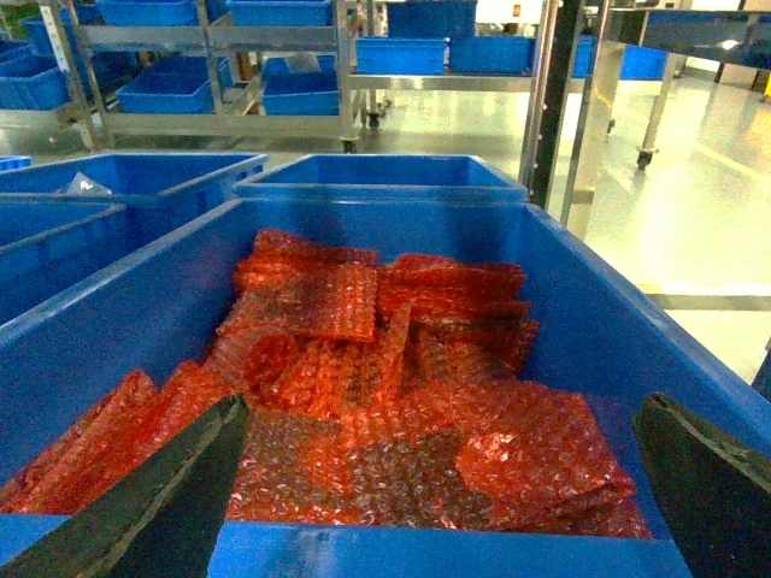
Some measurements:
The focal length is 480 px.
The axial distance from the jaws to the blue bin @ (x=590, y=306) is 21.3 centimeters.
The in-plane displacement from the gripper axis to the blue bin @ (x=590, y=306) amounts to 12.5 centimeters right and 10.2 centimeters down.
